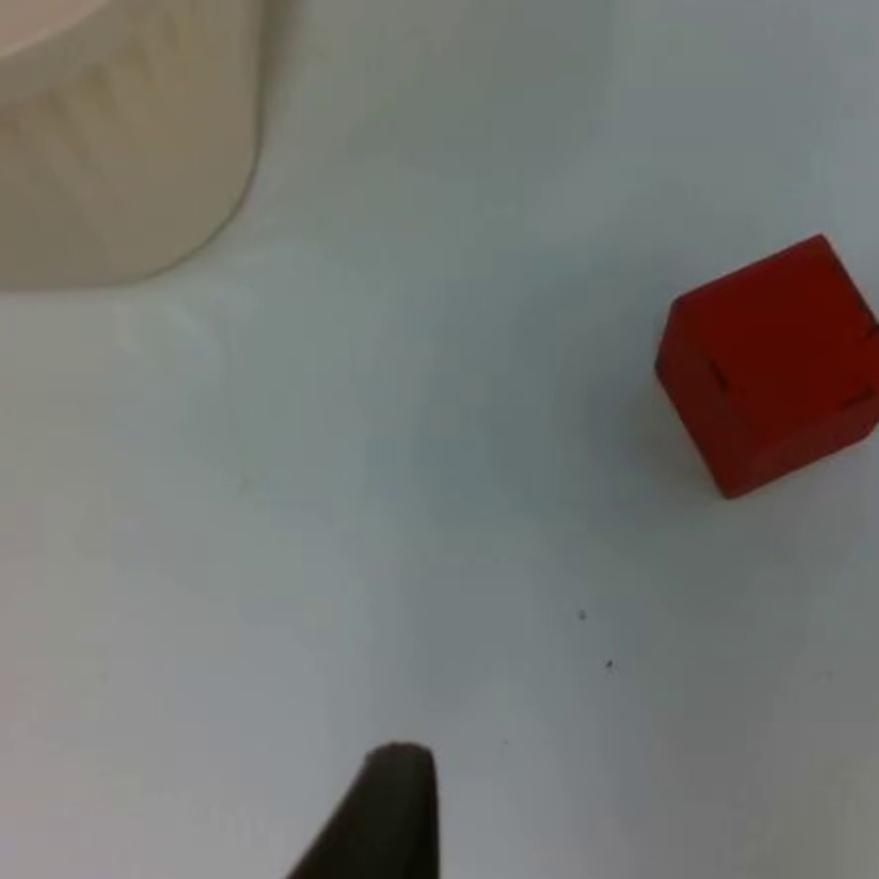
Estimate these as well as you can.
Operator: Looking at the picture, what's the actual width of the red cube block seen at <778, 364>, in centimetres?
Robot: It's about 7 centimetres across.
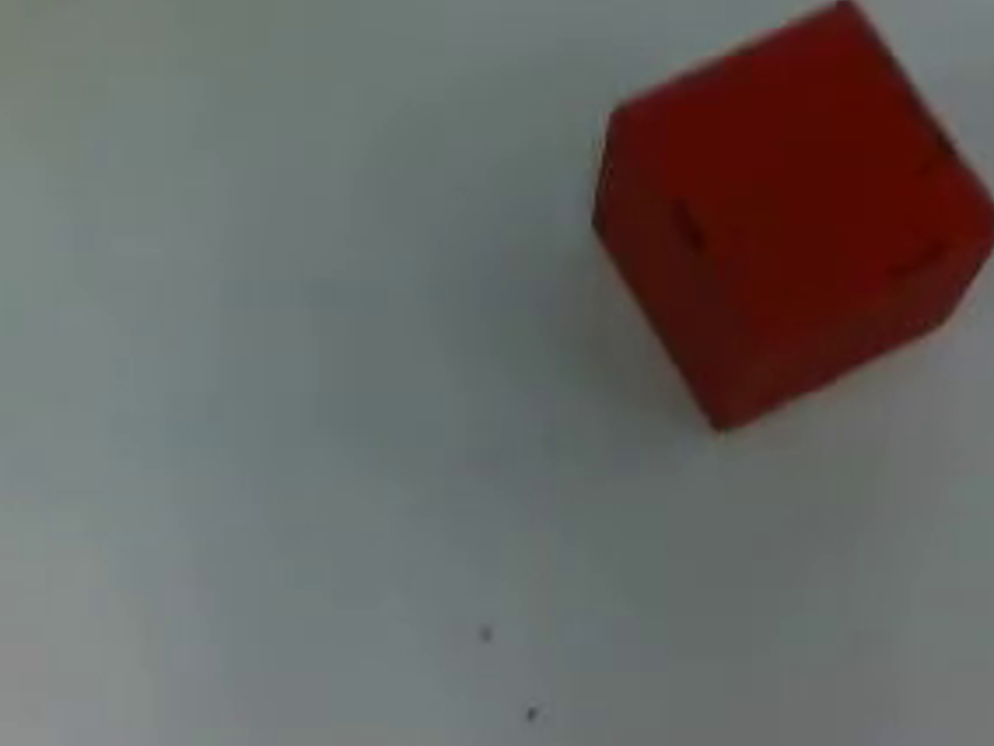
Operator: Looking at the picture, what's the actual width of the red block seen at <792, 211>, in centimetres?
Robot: It's about 7 centimetres across.
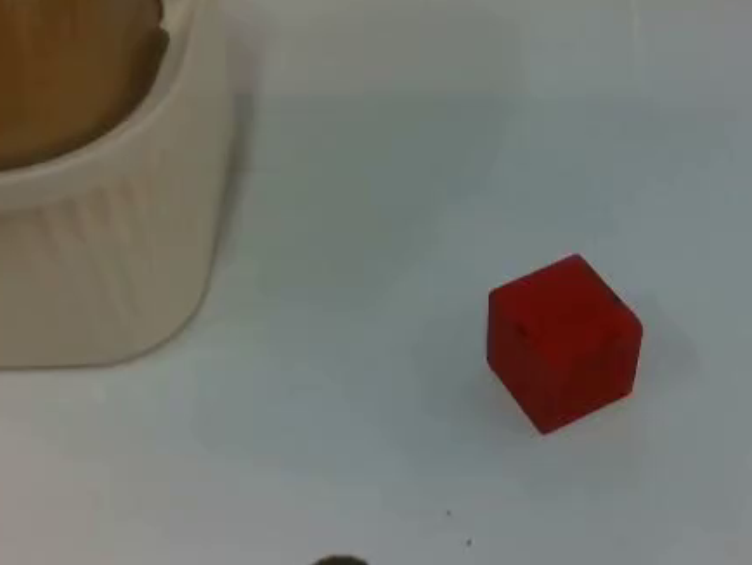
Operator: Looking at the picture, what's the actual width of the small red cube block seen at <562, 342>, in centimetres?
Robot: It's about 7 centimetres across.
